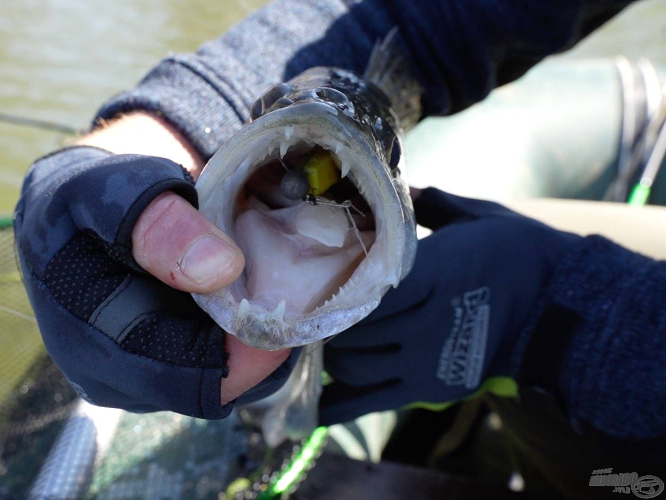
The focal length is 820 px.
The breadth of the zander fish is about 2.9 in.
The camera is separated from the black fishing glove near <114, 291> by 10.4 in.
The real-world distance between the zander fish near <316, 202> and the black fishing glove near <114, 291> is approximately 2.9 in.
